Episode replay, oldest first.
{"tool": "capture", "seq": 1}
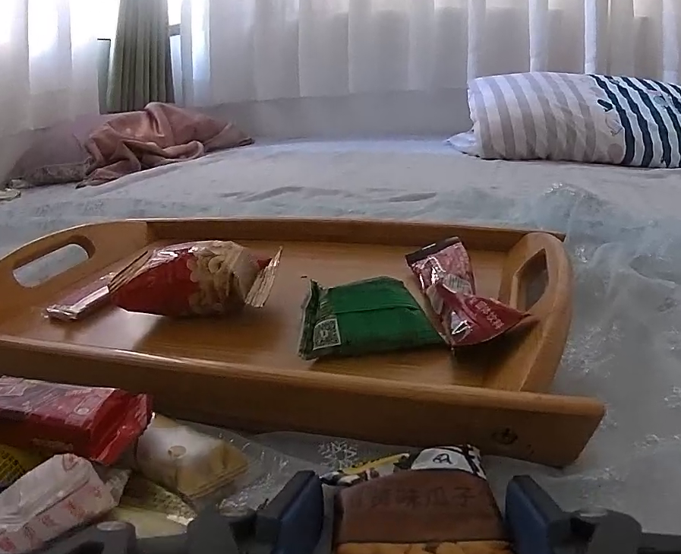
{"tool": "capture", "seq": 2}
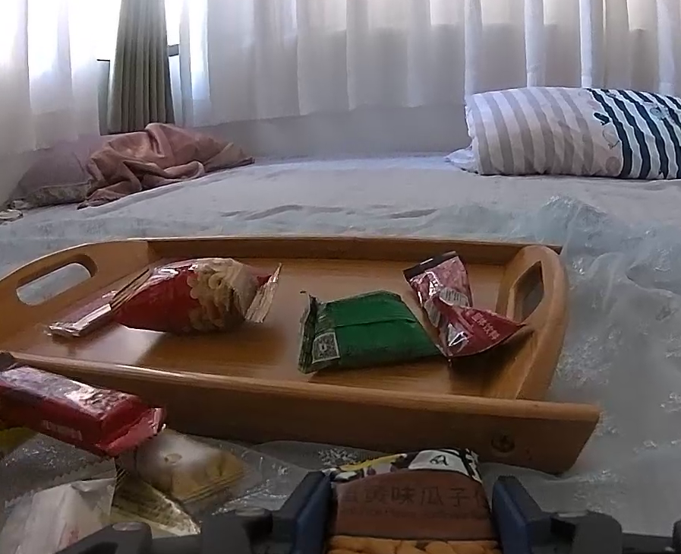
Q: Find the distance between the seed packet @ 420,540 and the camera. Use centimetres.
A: The estimated depth of the seed packet @ 420,540 from the camera is 11.1 cm.
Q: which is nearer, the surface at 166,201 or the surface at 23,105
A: Checking the surface at 166,201 against the surface at 23,105, the one with less depth is the surface at 166,201.
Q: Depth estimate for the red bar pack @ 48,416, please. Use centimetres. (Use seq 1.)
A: Seen from the camera, the red bar pack @ 48,416 lies at a depth of 15.2 cm.
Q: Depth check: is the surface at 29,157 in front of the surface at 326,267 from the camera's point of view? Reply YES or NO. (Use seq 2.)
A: NO.
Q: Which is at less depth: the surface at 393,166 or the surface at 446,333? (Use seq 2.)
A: Of the surface at 393,166 and the surface at 446,333, the lower depth value goes to the surface at 446,333.
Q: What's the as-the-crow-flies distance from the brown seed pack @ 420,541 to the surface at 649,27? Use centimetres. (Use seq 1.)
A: In the real scene, the brown seed pack @ 420,541 and the surface at 649,27 are separated by 175.6 cm, point to point.
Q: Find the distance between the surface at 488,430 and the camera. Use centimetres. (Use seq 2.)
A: The estimated depth of the surface at 488,430 from the camera is 17.6 cm.
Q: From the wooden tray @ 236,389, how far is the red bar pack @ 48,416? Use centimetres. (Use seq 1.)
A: A string stretched from the wooden tray @ 236,389 to the red bar pack @ 48,416 would measure 7.2 cm.
